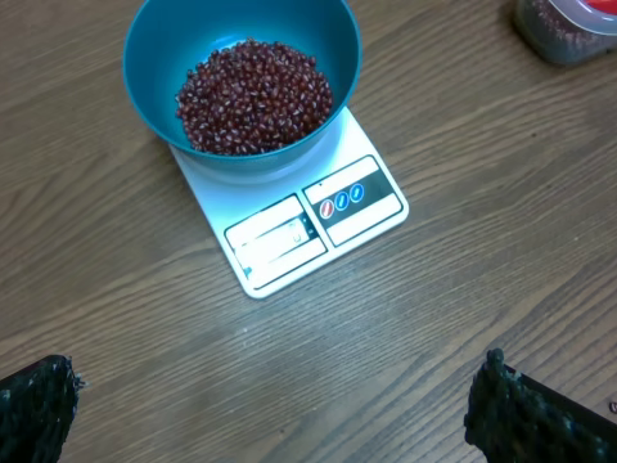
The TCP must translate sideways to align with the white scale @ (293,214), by 12 millimeters to the right.
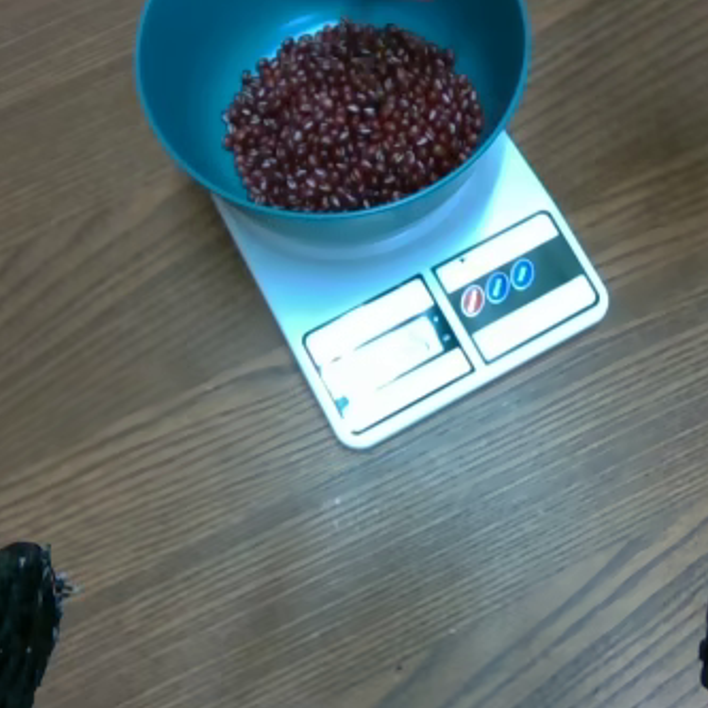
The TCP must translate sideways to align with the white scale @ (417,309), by 12 millimeters to the right.
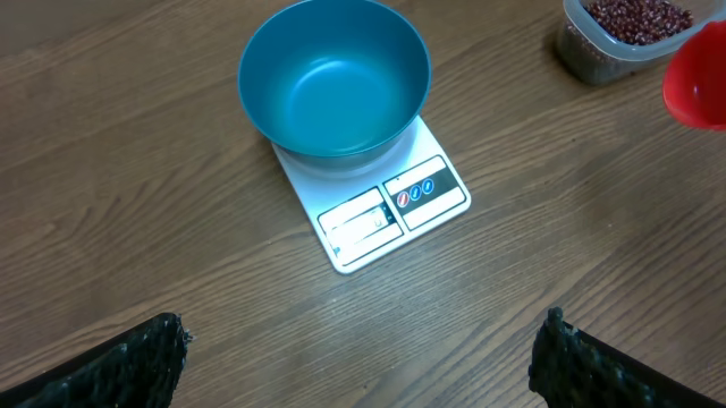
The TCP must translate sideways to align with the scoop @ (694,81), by 215 millimeters to the right.
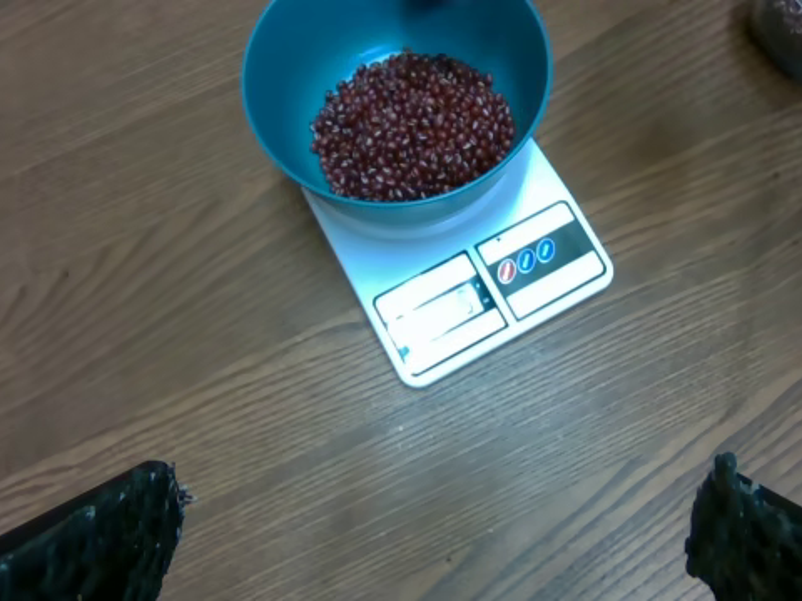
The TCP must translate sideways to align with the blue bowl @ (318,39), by 78 millimeters to the left.
